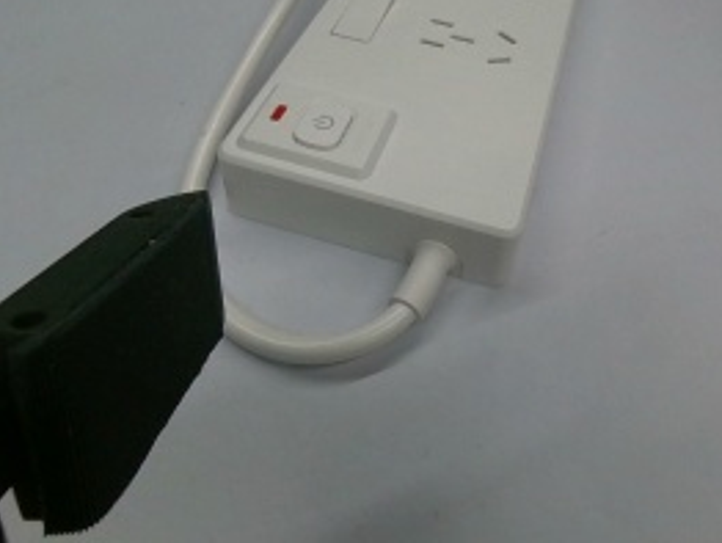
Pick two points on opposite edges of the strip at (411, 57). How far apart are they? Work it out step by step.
Actual size ≈ 8.5 cm
Opposite edges: (306, 29), (553, 96)
Apparent size = sqrt((553 - 306)^2 + (96 - 29)^2) = 256 px
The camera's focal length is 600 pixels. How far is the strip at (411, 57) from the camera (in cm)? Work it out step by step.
Distance = focal length * actual size / apparent size = 600 * 8.5 / 256 = 19.9 cm
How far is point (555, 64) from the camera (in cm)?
20.2
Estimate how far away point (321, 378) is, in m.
0.152
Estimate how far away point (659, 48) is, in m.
0.252
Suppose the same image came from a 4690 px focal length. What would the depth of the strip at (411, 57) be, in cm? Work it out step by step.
Distance = focal length * actual size / apparent size = 4690 * 8.5 / 256 = 155.7 cm
